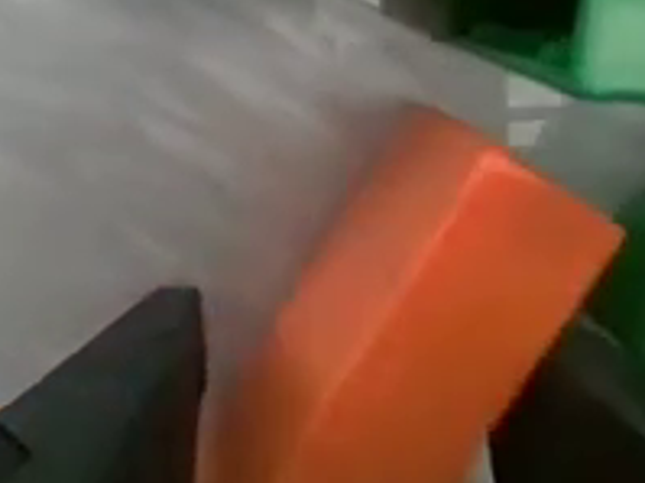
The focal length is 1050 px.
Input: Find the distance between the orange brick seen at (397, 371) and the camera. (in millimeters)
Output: 90 mm.
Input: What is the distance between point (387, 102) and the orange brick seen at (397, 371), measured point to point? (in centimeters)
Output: 3 cm.
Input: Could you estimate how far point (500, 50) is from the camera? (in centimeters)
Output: 9 cm.
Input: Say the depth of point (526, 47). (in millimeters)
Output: 86 mm.
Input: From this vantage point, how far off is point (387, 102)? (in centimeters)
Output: 11 cm.
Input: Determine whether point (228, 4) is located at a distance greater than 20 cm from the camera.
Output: No.
